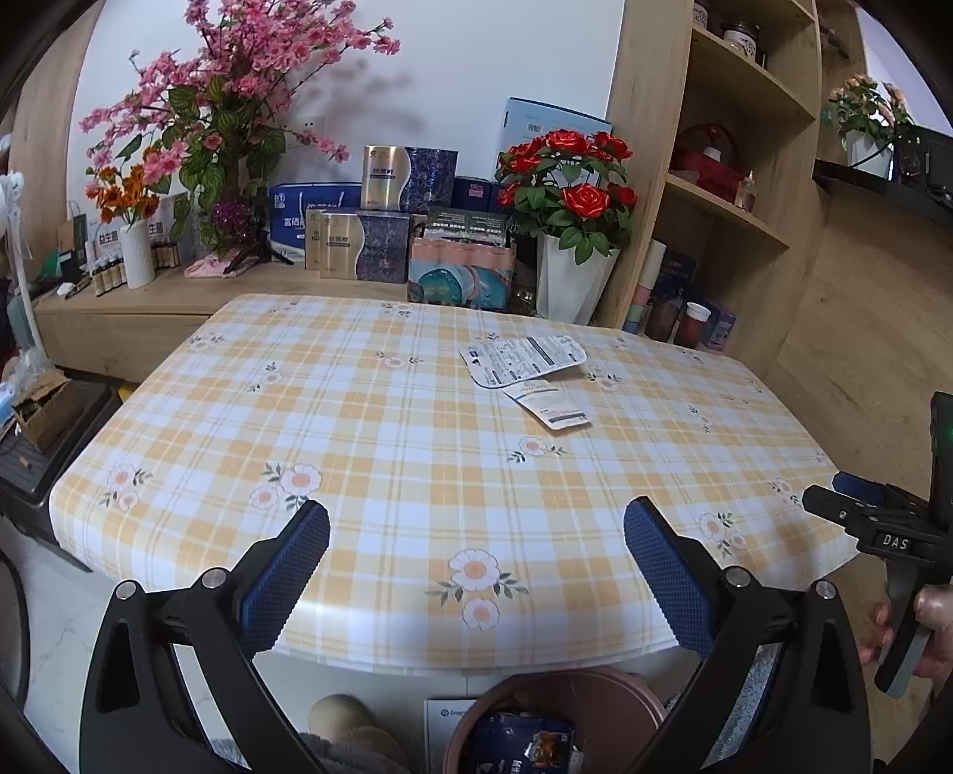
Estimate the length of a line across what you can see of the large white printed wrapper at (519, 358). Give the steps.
Physical span: about 16.7 cm
Edges: (468, 369), (580, 346)
Span in the image = sqrt((580 - 468)^2 + (369 - 346)^2) = 114 px
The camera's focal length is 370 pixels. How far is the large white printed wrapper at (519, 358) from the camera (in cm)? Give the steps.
Depth = focal length * physical span / span in the image = 370 * 16.7 / 114 = 54.2 cm
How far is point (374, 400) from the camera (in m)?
0.416
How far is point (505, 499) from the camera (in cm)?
32.7
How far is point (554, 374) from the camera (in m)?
0.532
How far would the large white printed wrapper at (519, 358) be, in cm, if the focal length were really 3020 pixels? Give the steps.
Depth = focal length * physical span / span in the image = 3020 * 16.7 / 114 = 442.4 cm
